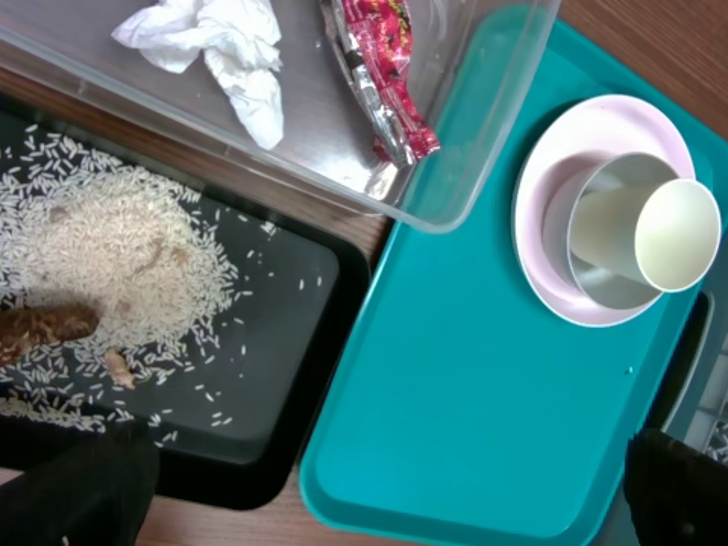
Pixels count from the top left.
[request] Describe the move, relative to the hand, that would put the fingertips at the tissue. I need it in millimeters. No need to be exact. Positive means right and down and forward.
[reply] [-82, -74, 204]
